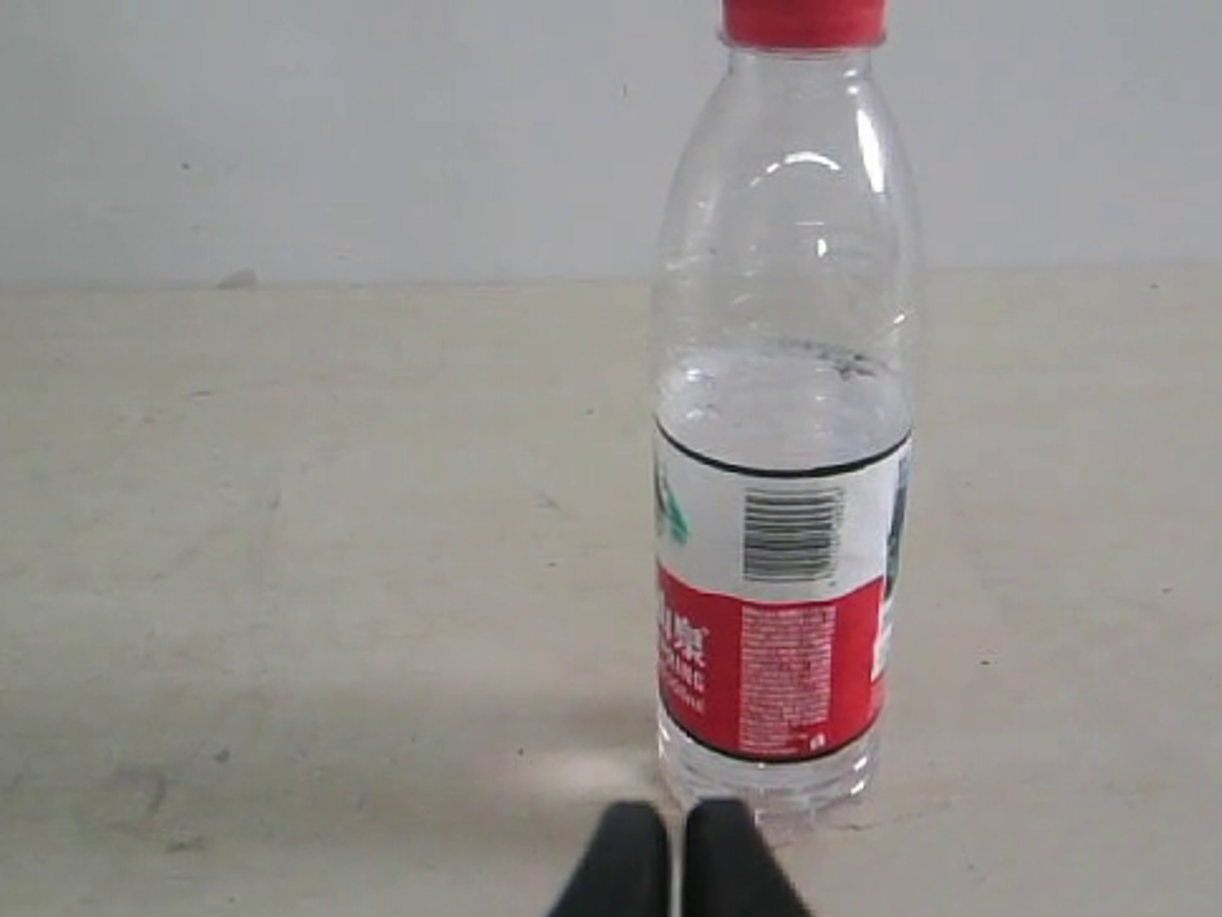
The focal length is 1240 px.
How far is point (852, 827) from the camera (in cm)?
35.1
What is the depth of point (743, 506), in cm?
30.6
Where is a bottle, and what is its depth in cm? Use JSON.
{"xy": [786, 279], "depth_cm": 27.7}
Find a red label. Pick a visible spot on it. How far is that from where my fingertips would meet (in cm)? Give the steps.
Where the fingertips would meet: pixel (685, 885), depth ≈ 12.0 cm
Red label: pixel (763, 680), depth ≈ 32.9 cm
Ahead = object depth - fingertip depth = 32.9 - 12.0 = 20.9 cm
Right of the fingertips ≈ 2.0 cm
Down from the fingertips ≈ 0.1 cm
Straight-line distance = sqrt(ahead^2 + right^2 + down^2) = sqrt(20.9^2 + 2.0^2 + 0.1^2) = 21.0 cm
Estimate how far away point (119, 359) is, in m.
0.616
